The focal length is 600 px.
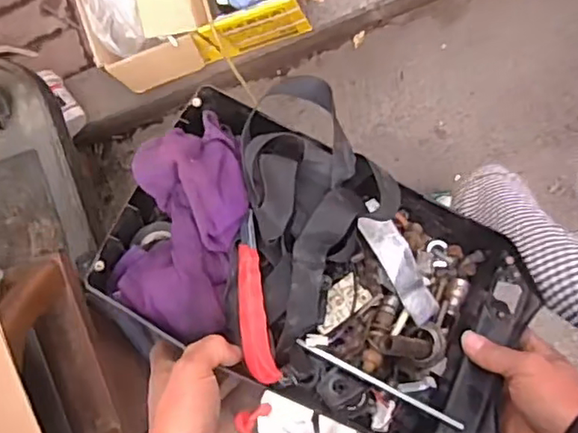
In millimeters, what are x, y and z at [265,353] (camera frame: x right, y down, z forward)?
(-18, 107, 468)

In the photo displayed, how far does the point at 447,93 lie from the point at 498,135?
146 mm

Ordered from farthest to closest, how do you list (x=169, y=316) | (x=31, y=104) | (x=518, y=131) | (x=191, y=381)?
(x=518, y=131)
(x=31, y=104)
(x=169, y=316)
(x=191, y=381)

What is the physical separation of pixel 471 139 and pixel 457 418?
905mm

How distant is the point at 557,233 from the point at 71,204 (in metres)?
0.855

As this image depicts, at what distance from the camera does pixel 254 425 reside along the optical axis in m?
1.271

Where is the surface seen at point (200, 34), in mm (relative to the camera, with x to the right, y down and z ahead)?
(-162, -335, 1110)

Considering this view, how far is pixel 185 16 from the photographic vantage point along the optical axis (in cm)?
111.3

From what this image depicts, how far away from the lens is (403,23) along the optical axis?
53.23 inches

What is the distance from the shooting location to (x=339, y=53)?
136.8 cm

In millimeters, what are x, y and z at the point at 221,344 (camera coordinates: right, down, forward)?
(-53, 101, 474)

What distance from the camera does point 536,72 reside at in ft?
4.199

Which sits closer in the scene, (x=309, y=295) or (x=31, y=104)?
(x=309, y=295)

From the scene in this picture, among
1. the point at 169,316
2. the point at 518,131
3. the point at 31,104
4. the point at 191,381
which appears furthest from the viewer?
the point at 518,131

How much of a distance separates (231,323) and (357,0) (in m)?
0.917

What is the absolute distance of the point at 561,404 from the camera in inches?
17.42

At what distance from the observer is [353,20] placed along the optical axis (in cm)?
128.1

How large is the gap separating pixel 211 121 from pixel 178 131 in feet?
0.100

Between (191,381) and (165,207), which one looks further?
(165,207)

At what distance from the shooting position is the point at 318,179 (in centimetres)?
48.7

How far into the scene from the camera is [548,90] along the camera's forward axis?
1269 mm

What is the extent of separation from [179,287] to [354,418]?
195mm
